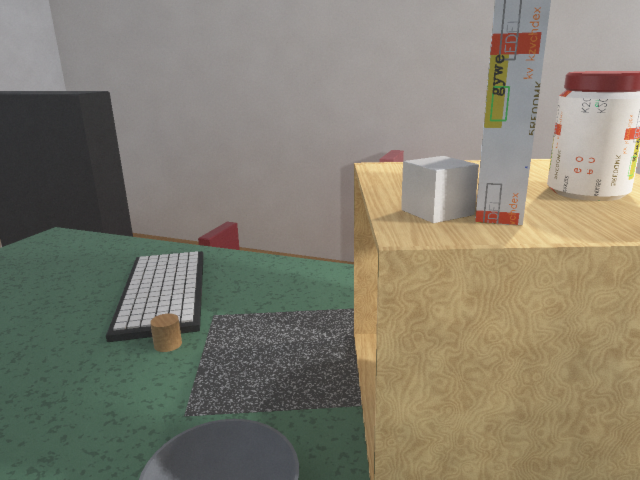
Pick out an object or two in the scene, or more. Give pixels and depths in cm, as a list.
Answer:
- keyboard [159, 295]: 81.5 cm
- cylinder [166, 332]: 67.3 cm

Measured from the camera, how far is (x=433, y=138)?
2.855 m

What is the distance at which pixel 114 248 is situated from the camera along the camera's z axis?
1.066 metres

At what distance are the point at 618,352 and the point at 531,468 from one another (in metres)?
0.121

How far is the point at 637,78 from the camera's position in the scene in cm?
40.5

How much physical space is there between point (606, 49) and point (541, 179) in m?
2.372

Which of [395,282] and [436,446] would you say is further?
[436,446]

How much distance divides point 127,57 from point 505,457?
12.142 feet

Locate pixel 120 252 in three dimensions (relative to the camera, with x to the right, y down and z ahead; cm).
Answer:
(-42.0, 2.6, 104.3)

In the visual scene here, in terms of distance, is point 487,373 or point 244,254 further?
point 244,254

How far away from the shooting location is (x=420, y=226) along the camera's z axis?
389 mm

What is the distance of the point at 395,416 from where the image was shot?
390 millimetres

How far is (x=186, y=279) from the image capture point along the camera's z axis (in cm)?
86.6

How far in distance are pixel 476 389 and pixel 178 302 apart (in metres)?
0.531

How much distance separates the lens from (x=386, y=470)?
1.342 feet

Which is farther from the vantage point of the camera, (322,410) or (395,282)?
(322,410)

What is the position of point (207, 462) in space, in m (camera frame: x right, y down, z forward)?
(-0.109, 0.216, 0.480)

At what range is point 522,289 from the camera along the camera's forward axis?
351 mm
